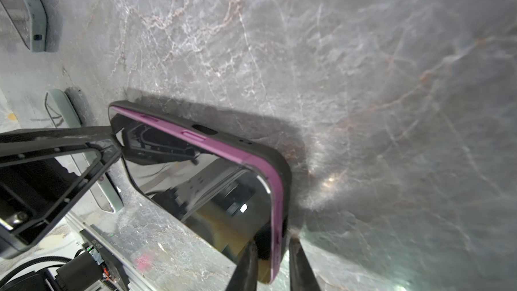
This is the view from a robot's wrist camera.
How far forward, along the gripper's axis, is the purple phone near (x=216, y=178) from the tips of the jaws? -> Approximately 0.7 in
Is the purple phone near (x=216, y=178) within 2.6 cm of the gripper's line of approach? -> No
